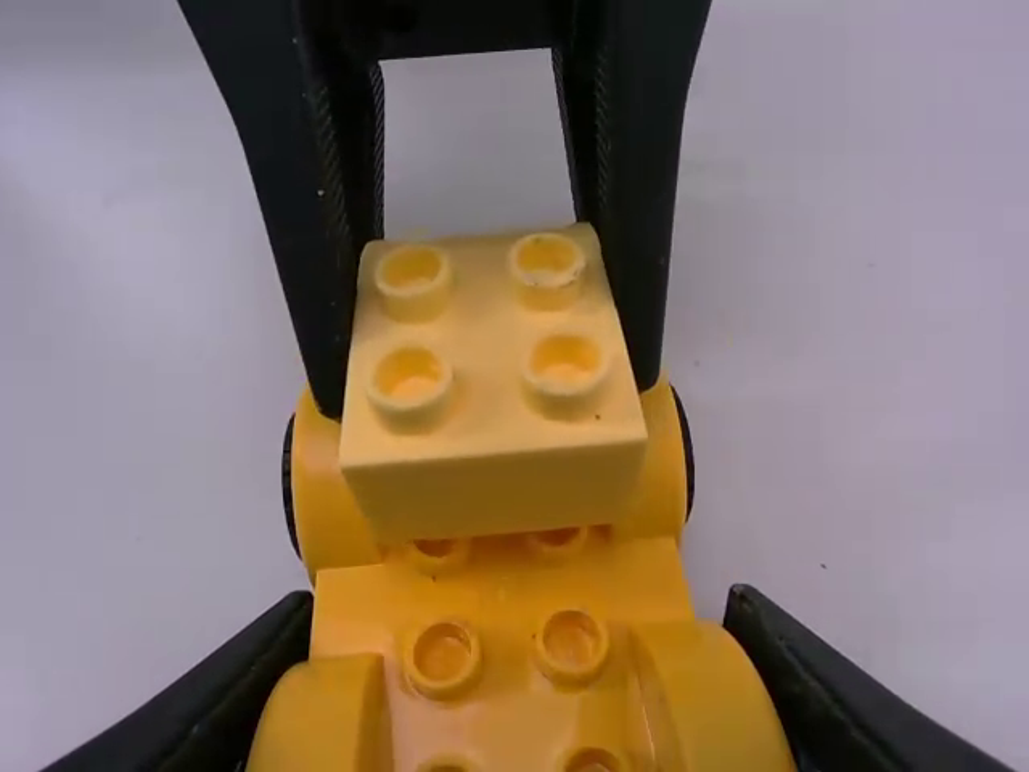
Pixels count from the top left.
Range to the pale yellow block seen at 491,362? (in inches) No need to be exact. 3 in
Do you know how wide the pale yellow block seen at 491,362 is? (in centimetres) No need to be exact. 3 cm
